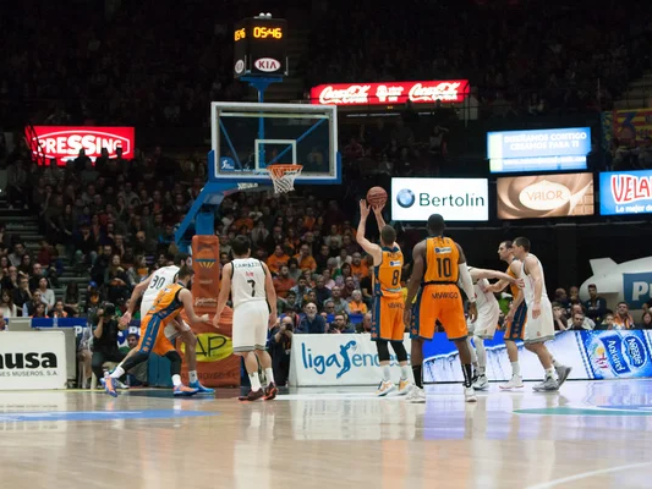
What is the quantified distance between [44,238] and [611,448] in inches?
843

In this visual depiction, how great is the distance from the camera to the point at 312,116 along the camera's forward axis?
19.7 metres

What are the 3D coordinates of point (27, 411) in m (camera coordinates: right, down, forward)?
(-3.17, 1.77, 12.40)

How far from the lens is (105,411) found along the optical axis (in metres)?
12.2

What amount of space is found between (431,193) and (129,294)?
43.0 feet

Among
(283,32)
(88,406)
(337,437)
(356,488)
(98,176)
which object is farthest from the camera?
(98,176)

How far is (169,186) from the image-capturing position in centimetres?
2999

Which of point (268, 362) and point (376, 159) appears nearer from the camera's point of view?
point (268, 362)

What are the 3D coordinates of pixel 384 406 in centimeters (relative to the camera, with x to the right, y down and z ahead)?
(63, 174, 1250)

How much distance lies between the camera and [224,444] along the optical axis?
27.1 feet

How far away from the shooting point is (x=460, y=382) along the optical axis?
2017 cm

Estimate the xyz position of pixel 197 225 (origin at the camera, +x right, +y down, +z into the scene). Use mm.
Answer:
(-2157, -318, 19567)

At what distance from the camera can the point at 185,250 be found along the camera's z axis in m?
21.1

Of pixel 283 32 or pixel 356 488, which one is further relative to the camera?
pixel 283 32

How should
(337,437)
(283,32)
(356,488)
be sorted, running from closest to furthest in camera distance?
(356,488) → (337,437) → (283,32)

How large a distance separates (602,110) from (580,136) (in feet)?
5.69

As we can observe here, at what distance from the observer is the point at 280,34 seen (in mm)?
18820

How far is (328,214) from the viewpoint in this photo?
99.2ft

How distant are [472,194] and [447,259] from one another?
2067 centimetres

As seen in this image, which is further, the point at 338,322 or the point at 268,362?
the point at 338,322

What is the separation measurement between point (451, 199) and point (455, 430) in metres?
24.3

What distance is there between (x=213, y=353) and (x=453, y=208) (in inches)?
651

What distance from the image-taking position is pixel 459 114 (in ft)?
118
